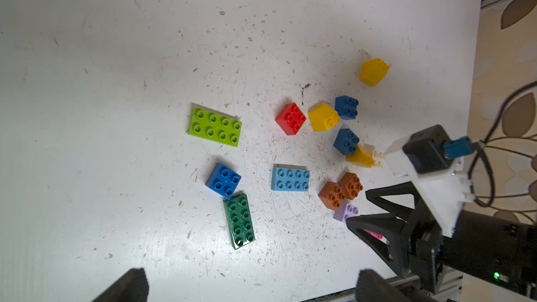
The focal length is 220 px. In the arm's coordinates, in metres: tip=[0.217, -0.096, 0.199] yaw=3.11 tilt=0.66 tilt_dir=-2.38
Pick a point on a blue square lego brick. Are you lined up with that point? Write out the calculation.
Blue square lego brick: pixel (223, 179)
Where the gripper would land if lowered straight down: (176, 200)
Error right in the image ~ 0.052 m
Error up in the image ~ 0.023 m
Image right, in the arm's axes = (cos(yaw), sin(yaw)) = (cos(3.11), sin(3.11)) = (-1.000, 0.032)
Image up, in the arm's axes = (-sin(yaw), cos(yaw)) = (-0.032, -1.000)
Move = error right * image right + error up * image up = 0.052 * (-1.000, 0.032) + 0.023 * (-0.032, -1.000) = (-0.053, -0.021) m
New position = tip + move = (0.217, -0.096) + (-0.053, -0.021) = (0.164, -0.117) m
Length of the move = sqrt((-0.053)**2 + (-0.021)**2) = 0.057 m
Lined up (within 0.02 m)? 0.057 >= 0.02, so no
